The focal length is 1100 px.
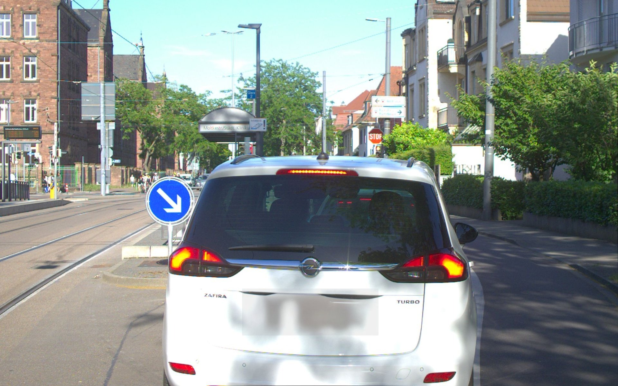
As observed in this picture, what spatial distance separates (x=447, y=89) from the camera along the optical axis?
219 ft

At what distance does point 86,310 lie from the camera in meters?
12.2

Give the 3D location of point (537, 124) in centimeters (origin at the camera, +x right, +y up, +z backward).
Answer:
(711, 198, -3403)

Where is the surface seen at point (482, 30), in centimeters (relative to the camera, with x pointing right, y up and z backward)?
(992, 894, -6244)

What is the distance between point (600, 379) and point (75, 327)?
5.25 m

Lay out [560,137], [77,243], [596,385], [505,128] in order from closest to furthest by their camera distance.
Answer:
[596,385] → [77,243] → [560,137] → [505,128]

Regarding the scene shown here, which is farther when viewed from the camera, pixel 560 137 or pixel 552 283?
pixel 560 137

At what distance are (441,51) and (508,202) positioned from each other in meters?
33.8

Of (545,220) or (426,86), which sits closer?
(545,220)

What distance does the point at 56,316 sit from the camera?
11.7m

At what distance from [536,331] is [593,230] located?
15235 millimetres

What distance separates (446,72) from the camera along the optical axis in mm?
66799

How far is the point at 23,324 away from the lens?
11.1m

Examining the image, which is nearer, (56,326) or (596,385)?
(596,385)

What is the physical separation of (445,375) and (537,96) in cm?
3003

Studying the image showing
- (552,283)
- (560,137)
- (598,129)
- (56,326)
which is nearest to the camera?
(56,326)

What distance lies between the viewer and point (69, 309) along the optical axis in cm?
1239

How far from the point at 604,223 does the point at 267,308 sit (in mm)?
20465

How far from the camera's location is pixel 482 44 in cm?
6252

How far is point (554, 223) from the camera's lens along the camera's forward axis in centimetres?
2904

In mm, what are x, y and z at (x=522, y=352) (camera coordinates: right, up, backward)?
(1945, -1463, -9937)

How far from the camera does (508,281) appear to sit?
16.3 m

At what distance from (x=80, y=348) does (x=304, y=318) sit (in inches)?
170
